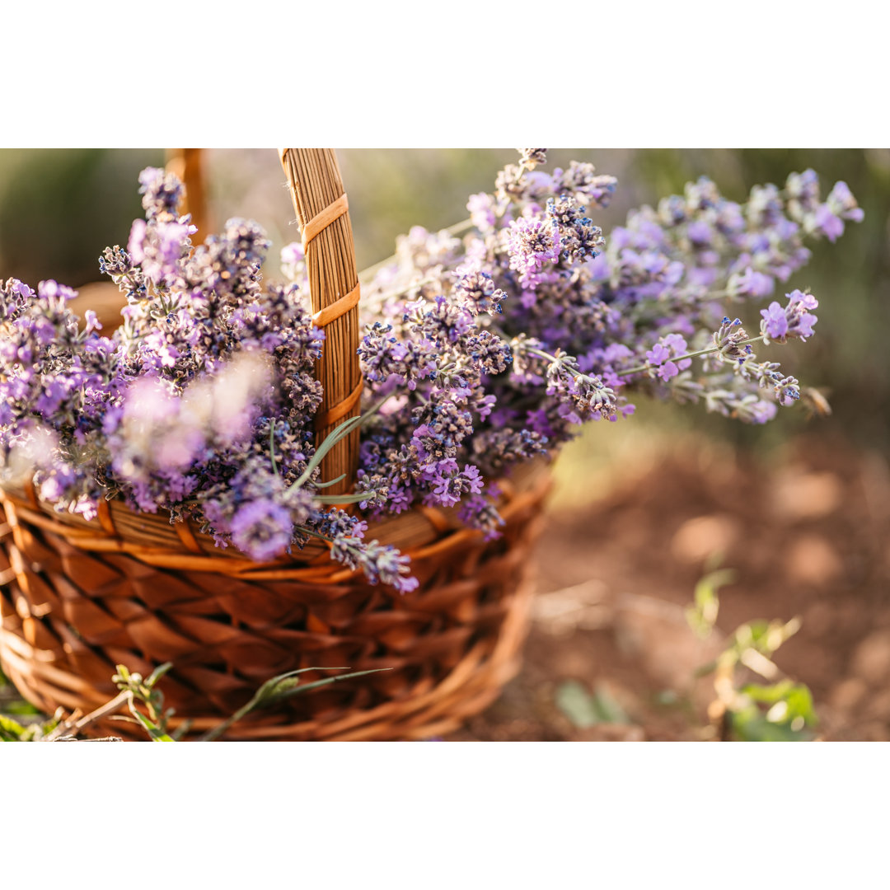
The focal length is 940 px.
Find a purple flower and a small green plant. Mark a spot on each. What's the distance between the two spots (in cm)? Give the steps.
Purple flower: at (262, 530), depth ≈ 32.1 cm
Small green plant: at (756, 656), depth ≈ 54.7 cm
Offset in the image plane ≈ 26.2 cm
Depth offset = 54.7 - 32.1 = 22.6 cm
Total distance = √(offset in the image plane² + depth offset²) = √(26.2² + 22.6²) = 34.6 cm
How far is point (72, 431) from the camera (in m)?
0.35
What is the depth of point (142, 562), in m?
0.40
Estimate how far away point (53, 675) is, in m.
0.45
